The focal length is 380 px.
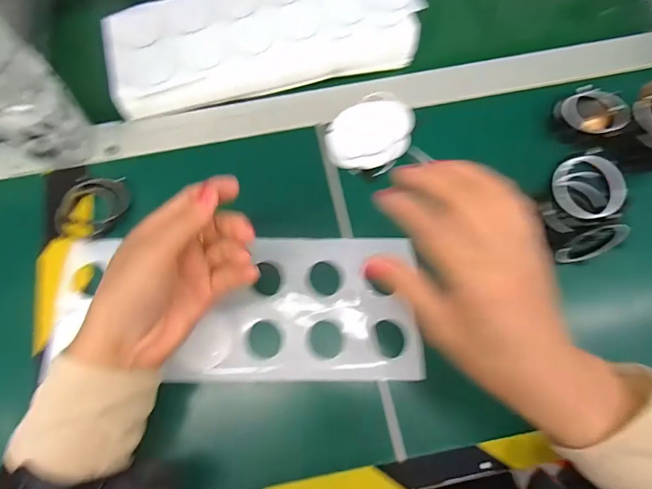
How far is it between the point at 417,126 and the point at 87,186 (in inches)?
12.20

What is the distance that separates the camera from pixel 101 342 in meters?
0.207

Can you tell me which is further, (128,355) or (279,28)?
(279,28)

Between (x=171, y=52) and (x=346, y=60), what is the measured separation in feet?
0.528

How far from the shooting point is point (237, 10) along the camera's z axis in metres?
0.358

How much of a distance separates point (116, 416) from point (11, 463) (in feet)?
0.176

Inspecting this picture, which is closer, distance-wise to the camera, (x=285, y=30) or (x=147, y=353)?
(x=147, y=353)

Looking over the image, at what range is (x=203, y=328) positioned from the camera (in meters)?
0.286

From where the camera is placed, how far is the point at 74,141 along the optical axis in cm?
31.8

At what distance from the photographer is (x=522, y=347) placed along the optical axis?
0.641 feet

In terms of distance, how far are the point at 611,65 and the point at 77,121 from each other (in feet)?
1.614

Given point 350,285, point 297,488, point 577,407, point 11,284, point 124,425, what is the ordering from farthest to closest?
point 11,284
point 350,285
point 297,488
point 124,425
point 577,407

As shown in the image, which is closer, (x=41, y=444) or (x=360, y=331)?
(x=41, y=444)

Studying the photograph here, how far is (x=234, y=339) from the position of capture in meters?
0.288

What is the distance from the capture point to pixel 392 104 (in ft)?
1.139

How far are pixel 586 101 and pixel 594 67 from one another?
8.5 centimetres

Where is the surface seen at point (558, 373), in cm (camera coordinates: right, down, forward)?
(11.6, 6.4, 19.7)

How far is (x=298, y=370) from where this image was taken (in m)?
0.285

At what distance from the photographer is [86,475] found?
0.678ft

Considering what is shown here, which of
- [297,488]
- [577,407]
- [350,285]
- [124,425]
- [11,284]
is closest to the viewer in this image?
[577,407]

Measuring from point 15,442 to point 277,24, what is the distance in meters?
0.374

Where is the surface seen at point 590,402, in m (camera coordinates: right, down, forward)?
(0.129, 0.077, 0.194)

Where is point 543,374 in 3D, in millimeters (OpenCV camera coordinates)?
(107, 65, 195)
